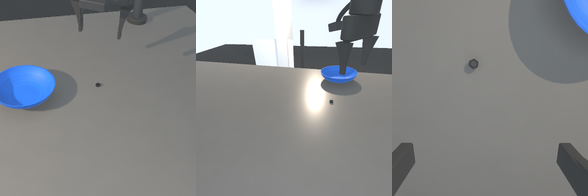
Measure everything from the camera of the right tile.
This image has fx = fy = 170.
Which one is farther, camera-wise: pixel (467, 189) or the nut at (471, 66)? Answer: The more distant is pixel (467, 189).
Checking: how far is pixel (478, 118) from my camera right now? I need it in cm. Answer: Its depth is about 26.5 centimetres.
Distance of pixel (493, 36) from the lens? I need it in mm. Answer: The camera is 233 millimetres from pixel (493, 36).
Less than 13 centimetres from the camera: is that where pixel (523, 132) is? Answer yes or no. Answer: No
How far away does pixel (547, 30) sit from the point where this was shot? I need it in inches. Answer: Around 9.1 inches.
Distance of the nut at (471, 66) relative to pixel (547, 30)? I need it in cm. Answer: Somewhere around 11.8 centimetres.
